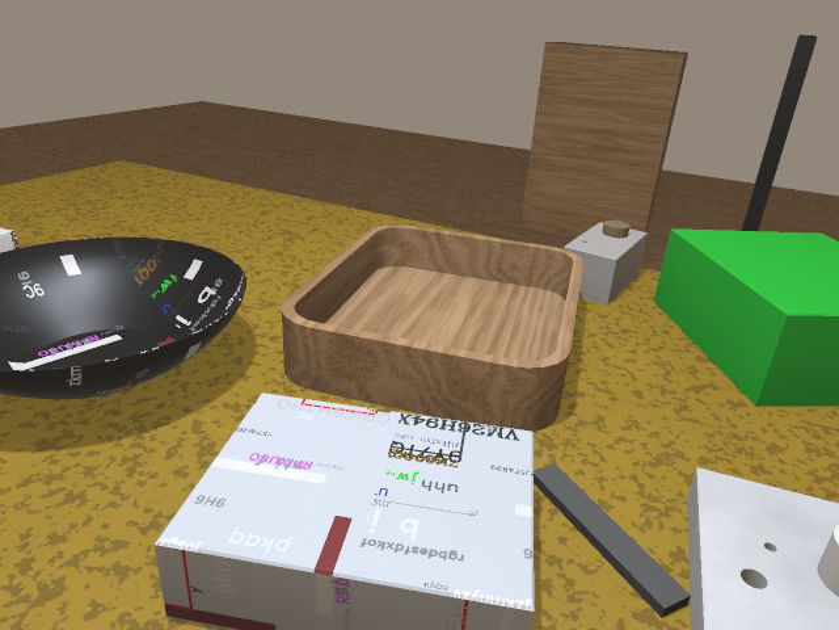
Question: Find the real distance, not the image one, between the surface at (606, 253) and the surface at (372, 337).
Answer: About 0.221 meters

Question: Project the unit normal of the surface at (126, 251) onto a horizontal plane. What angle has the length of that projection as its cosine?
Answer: About 30°

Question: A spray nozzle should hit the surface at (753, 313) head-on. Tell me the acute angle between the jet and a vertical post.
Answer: About 90°

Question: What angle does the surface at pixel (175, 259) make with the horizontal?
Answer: About 56°

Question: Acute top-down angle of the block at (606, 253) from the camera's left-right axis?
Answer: About 56°

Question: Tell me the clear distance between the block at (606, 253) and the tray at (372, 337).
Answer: About 0.012 meters

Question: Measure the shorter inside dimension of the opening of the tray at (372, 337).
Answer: About 0.145 meters

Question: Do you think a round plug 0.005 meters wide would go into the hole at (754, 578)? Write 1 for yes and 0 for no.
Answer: 1

